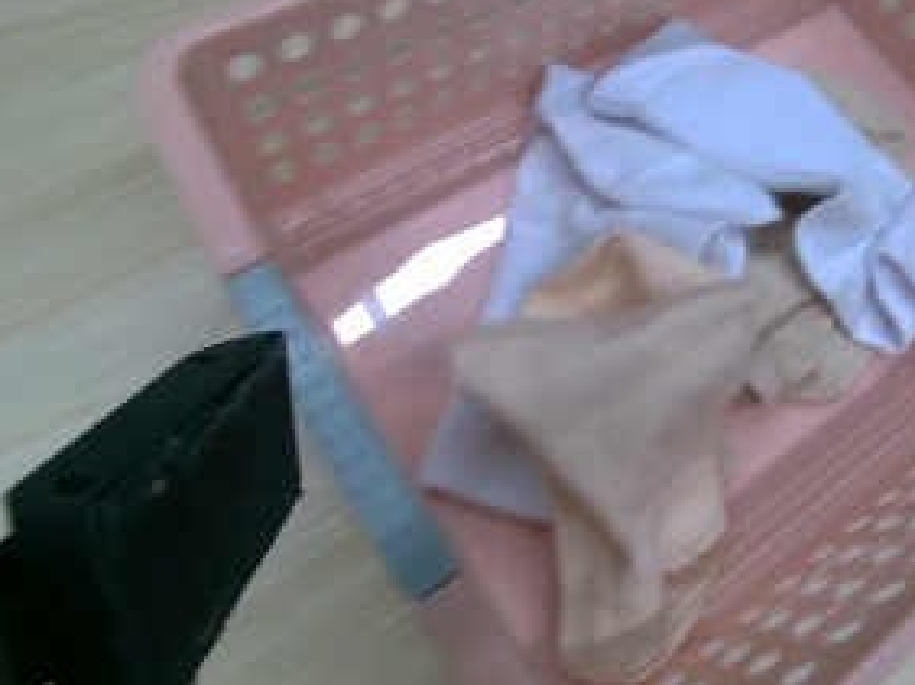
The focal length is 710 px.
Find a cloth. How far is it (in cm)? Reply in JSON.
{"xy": [608, 410], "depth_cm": 17.9}
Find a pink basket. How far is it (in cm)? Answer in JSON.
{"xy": [342, 95], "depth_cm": 21.6}
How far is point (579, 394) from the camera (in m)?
0.18
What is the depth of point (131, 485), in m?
0.06
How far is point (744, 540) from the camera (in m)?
0.23
